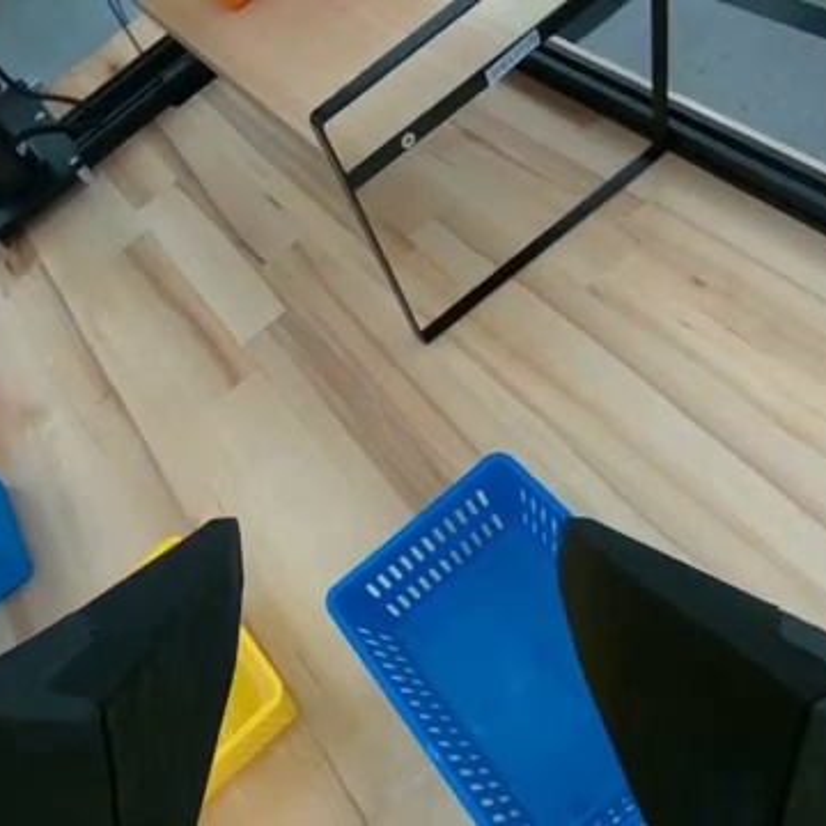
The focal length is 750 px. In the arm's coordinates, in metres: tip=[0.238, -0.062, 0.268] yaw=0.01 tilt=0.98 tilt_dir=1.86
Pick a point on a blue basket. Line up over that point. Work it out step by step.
Blue basket: pixel (496, 620)
Going straight down, the gripper lands at: (594, 774)
Error right in the picture ≈ -0.035 m
Error up in the picture ≈ 0.072 m
Picture right, in the arm's axes = (cos(yaw), sin(yaw)) = (cos(0.01), sin(0.01)) = (1.000, 0.010)
Picture up, in the arm's axes = (-sin(yaw), cos(yaw)) = (-0.010, 1.000)
Move = error right × picture right + error up × picture up = -0.035 × (1.000, 0.010) + 0.072 × (-0.010, 1.000) = (-0.036, 0.072) m
New position = tip + move = (0.238, -0.062) + (-0.036, 0.072) = (0.202, 0.010) m
Distance to move = √((-0.036)² + 0.072²) = 0.080 m
Lined up to begin with (within 0.02 m)? 0.080 ≥ 0.02, so no
